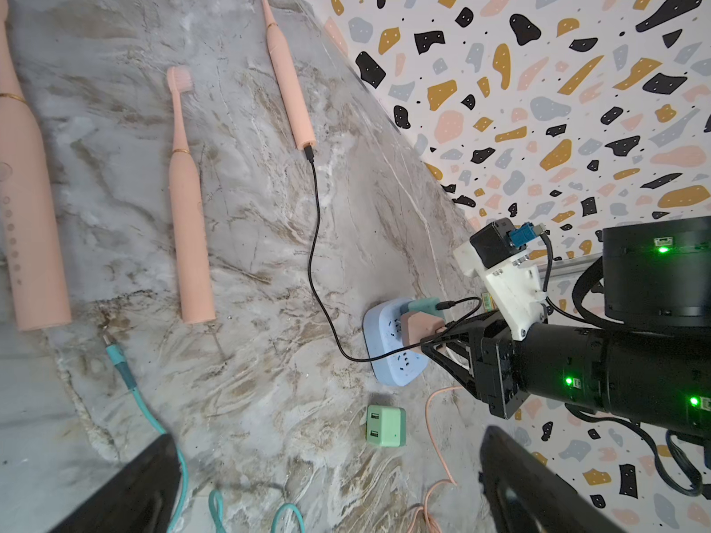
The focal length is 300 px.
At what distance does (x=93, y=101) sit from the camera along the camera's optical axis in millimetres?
214

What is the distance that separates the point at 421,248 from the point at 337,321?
242mm

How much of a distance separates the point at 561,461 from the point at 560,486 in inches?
30.96

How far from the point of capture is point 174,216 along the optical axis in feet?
0.75

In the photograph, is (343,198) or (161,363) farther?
(343,198)

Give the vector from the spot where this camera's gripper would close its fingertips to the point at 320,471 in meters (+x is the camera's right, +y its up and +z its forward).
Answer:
(-0.027, -0.141, 0.203)

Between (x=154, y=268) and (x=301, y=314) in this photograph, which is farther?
(x=301, y=314)

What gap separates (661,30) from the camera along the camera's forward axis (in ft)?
1.47

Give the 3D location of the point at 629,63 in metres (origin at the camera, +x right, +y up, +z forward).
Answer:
(0.384, 0.269, 0.480)

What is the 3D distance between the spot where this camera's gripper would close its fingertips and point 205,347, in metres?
0.19

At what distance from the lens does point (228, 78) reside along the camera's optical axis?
30.9cm

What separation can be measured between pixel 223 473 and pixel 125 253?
181mm

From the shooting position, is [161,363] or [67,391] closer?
[67,391]

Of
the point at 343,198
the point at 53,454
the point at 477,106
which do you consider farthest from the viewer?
the point at 477,106

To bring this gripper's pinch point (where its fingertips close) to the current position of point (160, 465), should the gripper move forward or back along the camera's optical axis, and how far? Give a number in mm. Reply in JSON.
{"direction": "back", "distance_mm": 17}

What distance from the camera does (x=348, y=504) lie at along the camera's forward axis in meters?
0.31

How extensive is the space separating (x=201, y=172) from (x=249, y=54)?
0.531 ft

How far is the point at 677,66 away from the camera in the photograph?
47.8 cm

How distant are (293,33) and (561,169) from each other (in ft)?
1.77

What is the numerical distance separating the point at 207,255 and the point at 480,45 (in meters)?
0.49

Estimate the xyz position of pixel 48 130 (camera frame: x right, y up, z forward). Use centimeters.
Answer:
(-21.4, 8.9, 19.0)

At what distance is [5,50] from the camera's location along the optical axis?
17.2 cm

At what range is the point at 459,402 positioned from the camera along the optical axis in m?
0.53

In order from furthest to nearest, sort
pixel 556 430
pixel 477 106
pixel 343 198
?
pixel 556 430 → pixel 477 106 → pixel 343 198

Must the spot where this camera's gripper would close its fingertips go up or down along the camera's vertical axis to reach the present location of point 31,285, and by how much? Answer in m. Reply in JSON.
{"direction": "up", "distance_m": 0.044}

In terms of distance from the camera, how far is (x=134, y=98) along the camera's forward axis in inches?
9.30

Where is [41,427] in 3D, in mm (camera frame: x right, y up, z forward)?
(-190, -91, 158)
